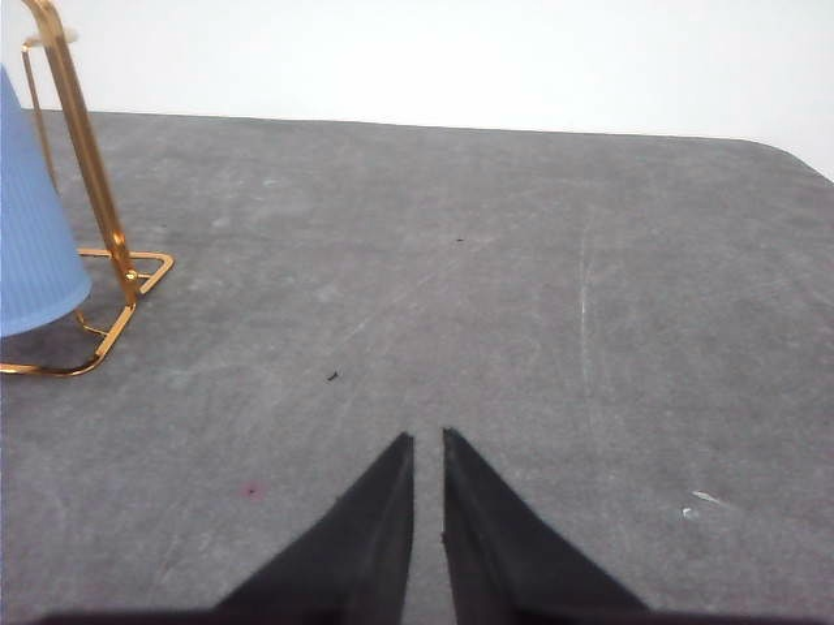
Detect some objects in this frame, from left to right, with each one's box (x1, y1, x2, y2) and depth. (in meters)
gold metal stand: [0, 0, 173, 376]; 0.271 m
blue ribbed cup: [0, 68, 91, 336]; 0.273 m

